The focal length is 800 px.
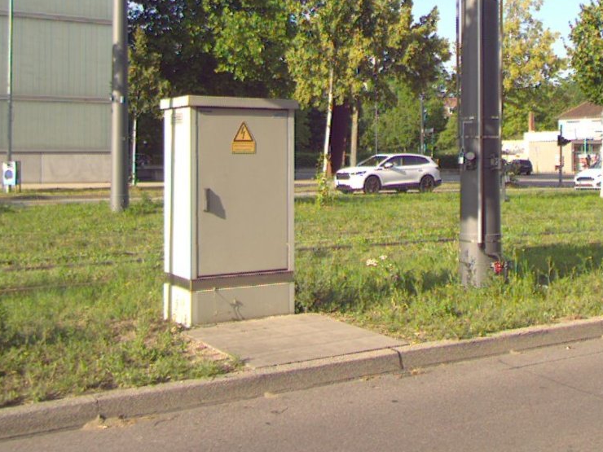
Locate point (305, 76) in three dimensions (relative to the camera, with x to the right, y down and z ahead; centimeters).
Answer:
(18, -692, 3816)

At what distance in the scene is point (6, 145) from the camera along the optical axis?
30780mm

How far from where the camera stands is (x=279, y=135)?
6.27 meters

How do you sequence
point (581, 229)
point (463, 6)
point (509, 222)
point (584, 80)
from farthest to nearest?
1. point (584, 80)
2. point (509, 222)
3. point (581, 229)
4. point (463, 6)

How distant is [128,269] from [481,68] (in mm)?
4361

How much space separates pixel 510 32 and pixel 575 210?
1054 inches

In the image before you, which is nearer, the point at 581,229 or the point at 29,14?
the point at 581,229

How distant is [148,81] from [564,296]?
2739cm

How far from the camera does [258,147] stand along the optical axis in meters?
6.23

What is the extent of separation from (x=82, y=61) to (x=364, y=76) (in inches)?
520

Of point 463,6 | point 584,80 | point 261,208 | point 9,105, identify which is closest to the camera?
point 261,208

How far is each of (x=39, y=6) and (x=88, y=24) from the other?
91.9 inches

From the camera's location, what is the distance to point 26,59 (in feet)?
117

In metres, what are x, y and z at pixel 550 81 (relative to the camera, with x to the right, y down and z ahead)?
(13.87, -7.75, 44.12)

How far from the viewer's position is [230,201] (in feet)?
20.0

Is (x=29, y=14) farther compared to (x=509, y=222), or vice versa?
(x=29, y=14)

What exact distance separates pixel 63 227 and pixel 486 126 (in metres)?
8.28

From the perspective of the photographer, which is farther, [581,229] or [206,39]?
[206,39]

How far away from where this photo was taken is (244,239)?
6235mm

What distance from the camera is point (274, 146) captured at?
20.7 ft

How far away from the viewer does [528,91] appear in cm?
4439

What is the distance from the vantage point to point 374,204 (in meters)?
18.0

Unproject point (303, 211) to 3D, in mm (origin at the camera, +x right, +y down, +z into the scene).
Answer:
(38, -303, 16384)
